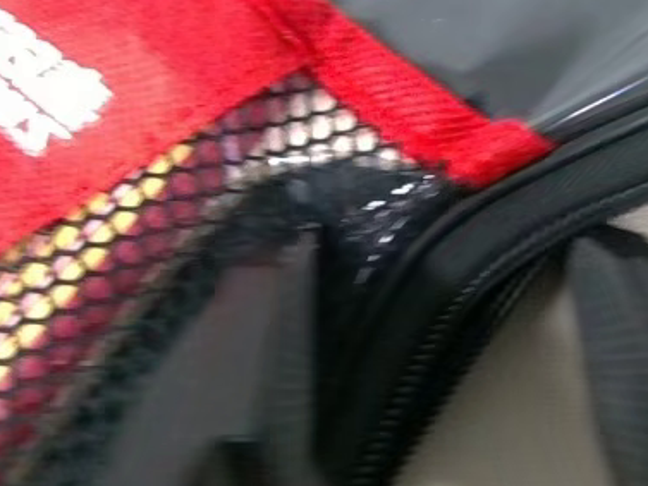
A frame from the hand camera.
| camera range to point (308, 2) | 9.7 cm |
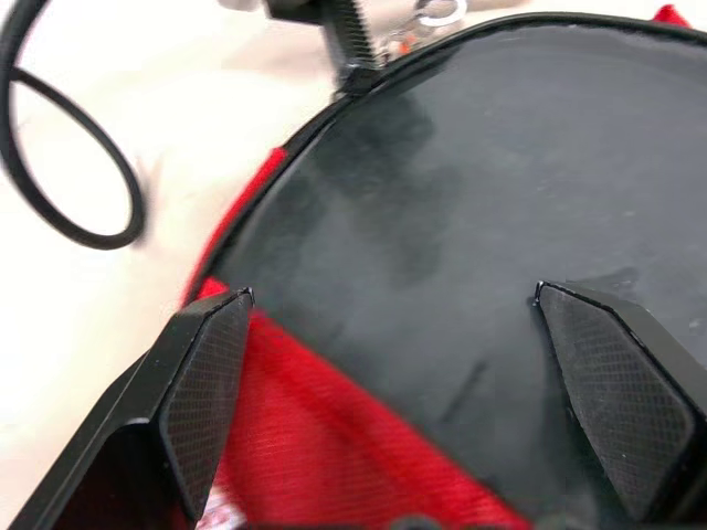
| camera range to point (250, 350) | 9.2 cm |
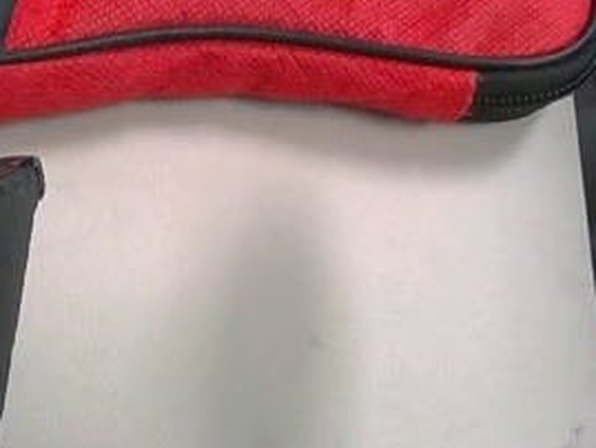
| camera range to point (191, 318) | 16.5 cm |
